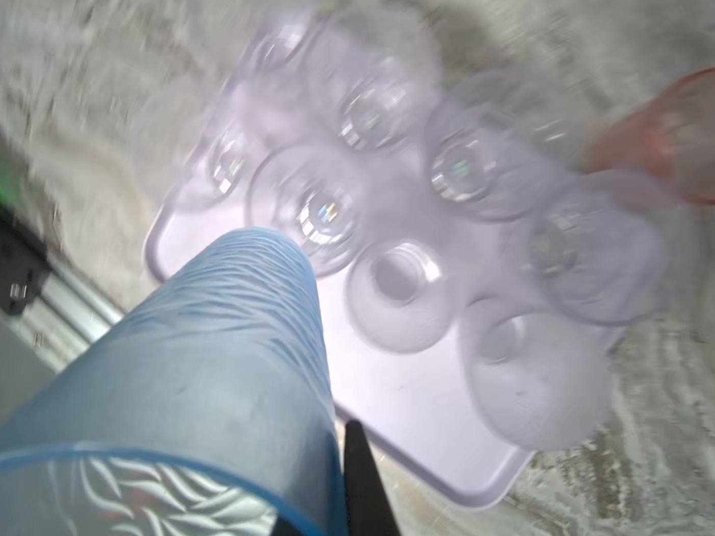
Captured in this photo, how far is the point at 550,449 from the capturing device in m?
0.206

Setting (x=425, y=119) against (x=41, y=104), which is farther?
(x=41, y=104)

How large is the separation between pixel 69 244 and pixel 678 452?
57.2cm

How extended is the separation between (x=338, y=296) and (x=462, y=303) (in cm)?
10.8

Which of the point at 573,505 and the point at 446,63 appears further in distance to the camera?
the point at 573,505

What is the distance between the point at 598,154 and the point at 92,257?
0.467 metres

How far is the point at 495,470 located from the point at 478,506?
0.032 metres

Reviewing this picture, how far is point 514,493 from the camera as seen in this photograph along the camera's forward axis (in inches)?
12.47

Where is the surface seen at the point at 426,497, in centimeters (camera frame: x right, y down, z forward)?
(6.0, 19.0, 32.1)

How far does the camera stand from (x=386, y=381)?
0.313 meters

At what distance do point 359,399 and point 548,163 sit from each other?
249 millimetres

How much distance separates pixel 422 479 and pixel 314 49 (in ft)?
1.204

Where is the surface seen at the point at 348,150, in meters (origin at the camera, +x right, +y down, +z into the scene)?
(-0.009, -0.097, 0.298)

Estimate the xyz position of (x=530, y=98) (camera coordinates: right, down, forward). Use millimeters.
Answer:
(143, -132, 288)

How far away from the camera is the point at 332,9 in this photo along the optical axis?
0.290 m

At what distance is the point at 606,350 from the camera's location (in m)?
0.301

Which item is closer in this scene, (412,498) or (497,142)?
(497,142)

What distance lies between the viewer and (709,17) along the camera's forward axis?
0.275m

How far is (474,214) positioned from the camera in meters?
0.296

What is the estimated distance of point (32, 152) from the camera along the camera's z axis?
320 mm

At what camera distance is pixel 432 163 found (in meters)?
0.294
